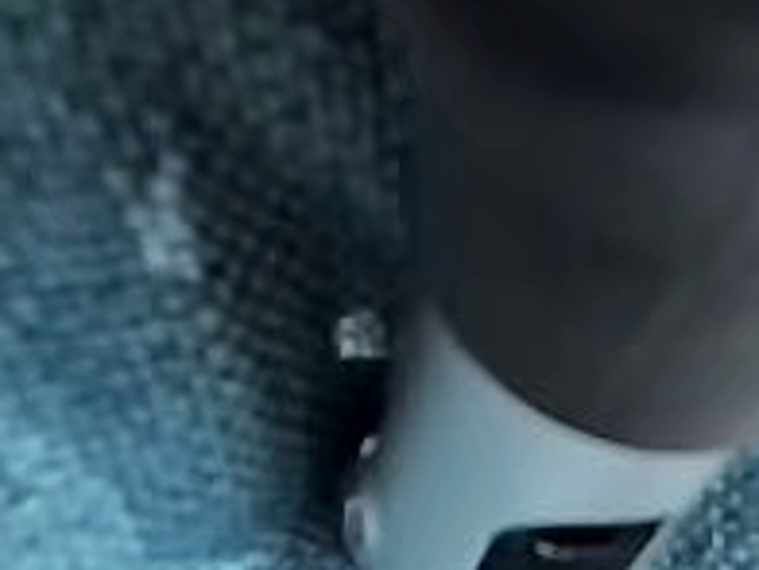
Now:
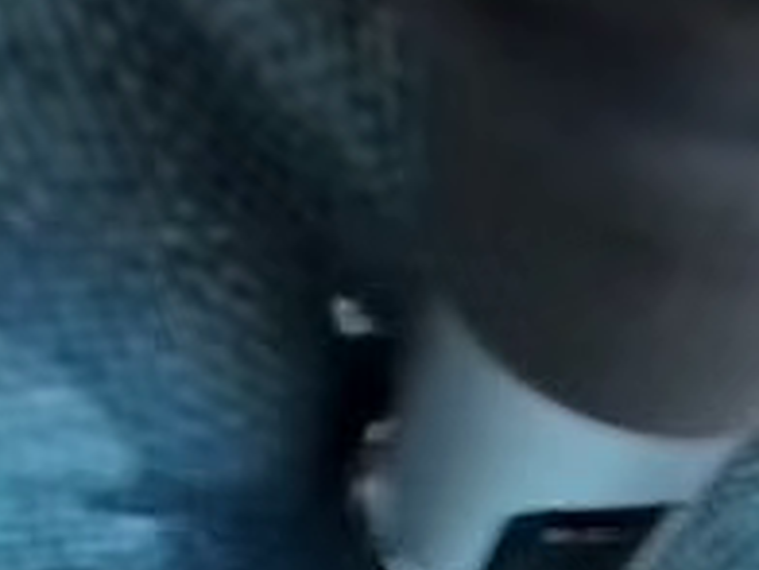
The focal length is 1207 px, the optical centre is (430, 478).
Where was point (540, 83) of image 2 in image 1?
on the gripper
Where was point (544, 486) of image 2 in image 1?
moved
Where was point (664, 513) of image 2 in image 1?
on the gripper
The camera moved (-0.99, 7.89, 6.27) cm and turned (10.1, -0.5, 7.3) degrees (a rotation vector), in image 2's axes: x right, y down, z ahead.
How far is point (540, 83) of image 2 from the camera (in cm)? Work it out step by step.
In image 1: it moves with the camera, so can't triangulate
Estimated depth ≈ 6.2 cm
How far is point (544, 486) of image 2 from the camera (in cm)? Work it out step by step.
In image 1: it moved, so can't triangulate
Estimated depth ≈ 8.8 cm
